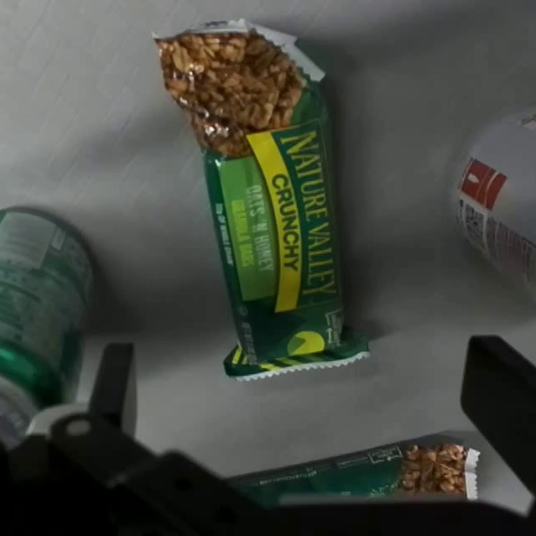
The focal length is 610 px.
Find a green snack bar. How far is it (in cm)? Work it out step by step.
Position in the image: (241, 74)
Edges: (210, 208), (334, 182)
Apparent size = sqrt((334 - 210)^2 + (208 - 182)^2) = 127 px
Physical size ≈ 4.2 cm
Depth = focal length * physical size / apparent size = 610 * 4.2 / 127 = 20.2 cm
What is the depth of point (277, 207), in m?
0.208
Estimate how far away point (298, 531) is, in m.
0.078
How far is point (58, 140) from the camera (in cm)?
21.8
